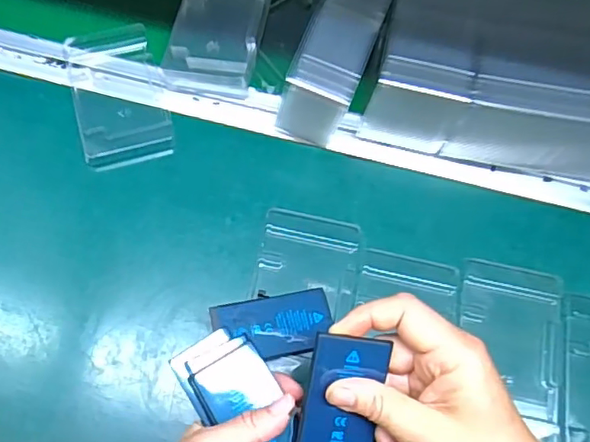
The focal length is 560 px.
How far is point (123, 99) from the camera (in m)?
0.482
